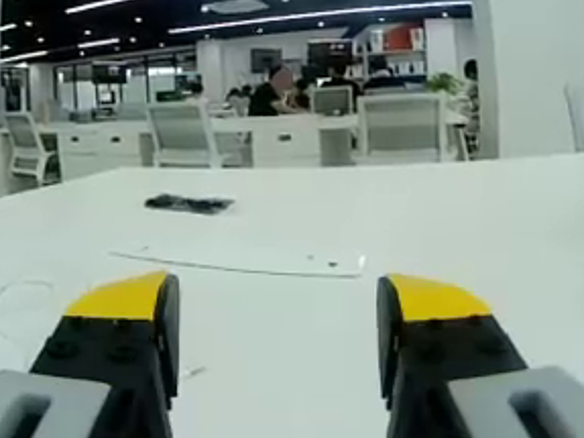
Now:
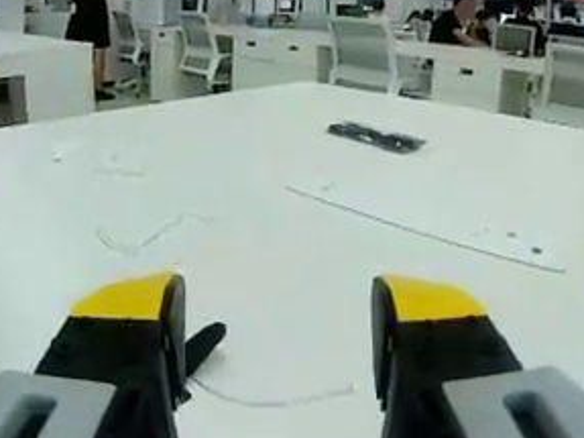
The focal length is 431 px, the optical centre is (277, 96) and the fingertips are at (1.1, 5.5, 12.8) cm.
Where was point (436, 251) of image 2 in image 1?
[249, 280]
